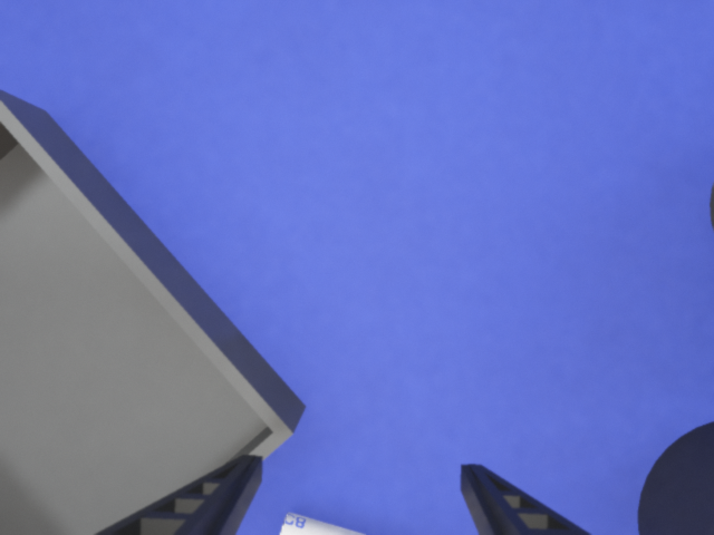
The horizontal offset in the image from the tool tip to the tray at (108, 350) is 3.2 in to the left.
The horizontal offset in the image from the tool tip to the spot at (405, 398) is 0.5 in to the right.
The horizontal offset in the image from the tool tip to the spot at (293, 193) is 0.9 in to the left.
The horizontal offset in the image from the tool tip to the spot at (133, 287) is 2.9 in to the left.
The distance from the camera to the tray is 6.2 in.
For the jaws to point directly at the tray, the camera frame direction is up.
